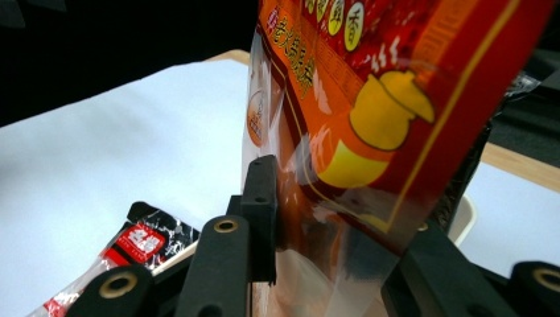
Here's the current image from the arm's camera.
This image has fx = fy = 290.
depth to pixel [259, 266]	7.8 centimeters
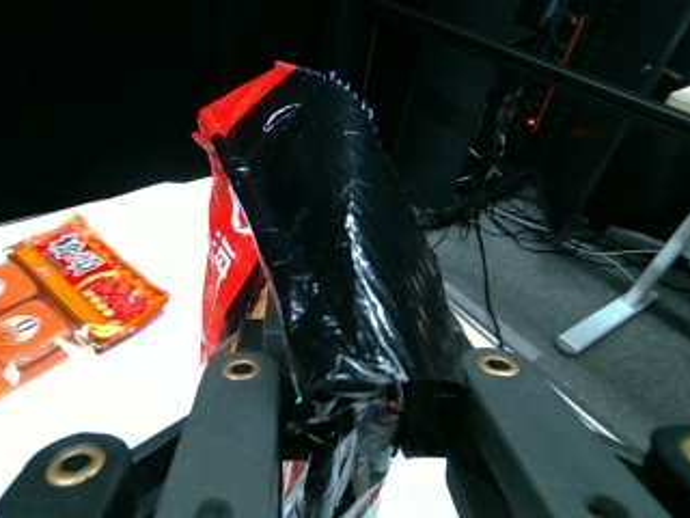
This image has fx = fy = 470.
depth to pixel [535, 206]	209.4 centimeters
